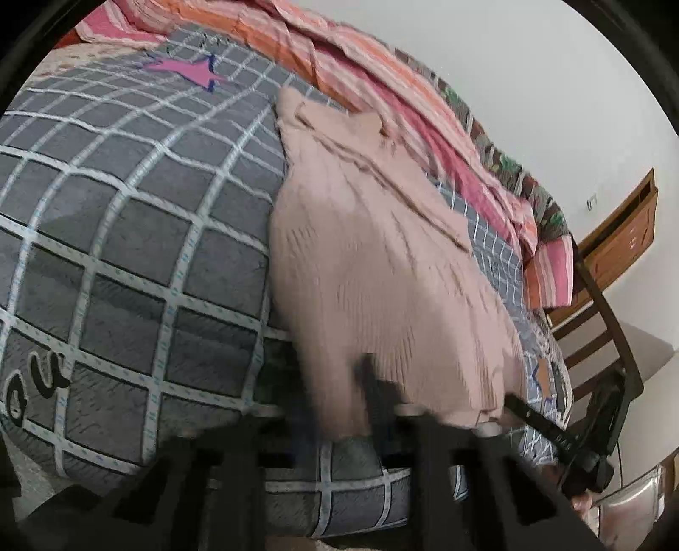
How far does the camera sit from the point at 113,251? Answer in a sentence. The distance from the camera to the point at 113,251 is 0.078m.
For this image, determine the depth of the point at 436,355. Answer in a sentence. The distance from the camera to the point at 436,355 is 0.162m.
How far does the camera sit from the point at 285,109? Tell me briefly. The point at 285,109 appears at a camera distance of 0.269m.
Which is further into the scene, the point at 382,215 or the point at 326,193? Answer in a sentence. In this photo, of the point at 382,215 and the point at 326,193, the more distant one is the point at 382,215.
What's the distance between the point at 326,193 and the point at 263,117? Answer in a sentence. The 3D distance between the point at 326,193 and the point at 263,117 comes to 0.151m.
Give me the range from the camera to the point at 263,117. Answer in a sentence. From the viewpoint of this photo, the point at 263,117 is 0.232m away.
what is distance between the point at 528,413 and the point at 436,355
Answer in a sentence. Measured in 3D, the distance from the point at 528,413 to the point at 436,355 is 0.168m.
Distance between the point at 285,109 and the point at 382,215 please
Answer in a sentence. Measured point to point, the point at 285,109 and the point at 382,215 are 0.204m apart.
